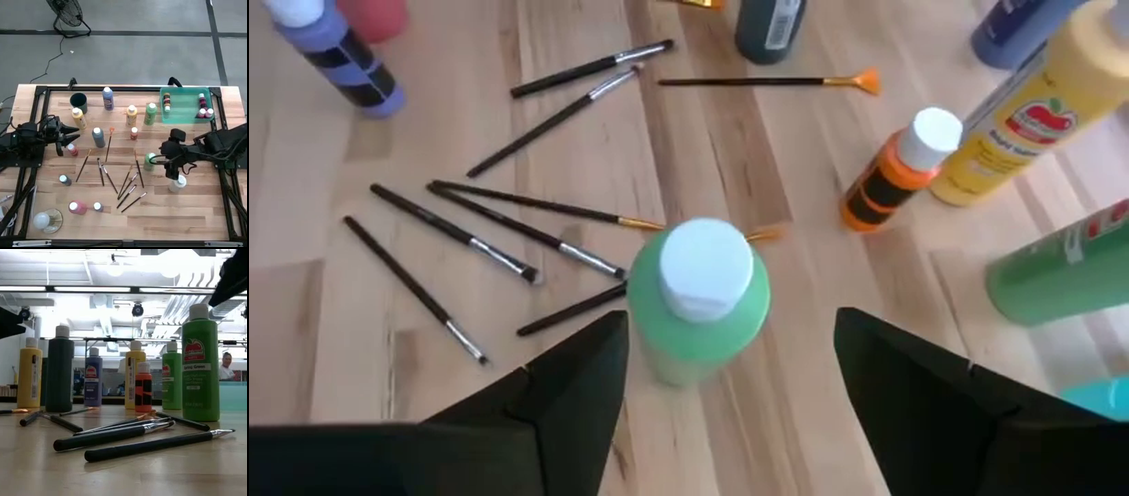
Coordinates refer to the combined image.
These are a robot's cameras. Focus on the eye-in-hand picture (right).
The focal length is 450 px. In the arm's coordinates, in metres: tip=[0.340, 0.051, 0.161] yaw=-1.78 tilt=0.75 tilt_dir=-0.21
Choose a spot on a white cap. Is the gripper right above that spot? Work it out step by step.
White cap: pixel (697, 298)
Going straight down, the gripper lands at: (729, 350)
Gap right in the image ≈ -0.011 m
Gap up in the image ≈ 0.011 m
Image right, in the arm's axes = (cos(yaw), sin(yaw)) = (cos(-1.78), sin(-1.78)) = (-0.208, -0.978)
Image up, in the arm's axes = (-sin(yaw), cos(yaw)) = (0.978, -0.208)
Move = gap right * image right + gap up * image up = -0.011 * (-0.208, -0.978) + 0.011 * (0.978, -0.208) = (0.013, 0.008) m
Target = tip + move = (0.340, 0.051) + (0.013, 0.008) = (0.353, 0.059) m
Distance to move = sqrt(0.013^2 + 0.008^2) = 0.015 m
Lined up (within 0.02 m)? 0.015 < 0.02, so yes
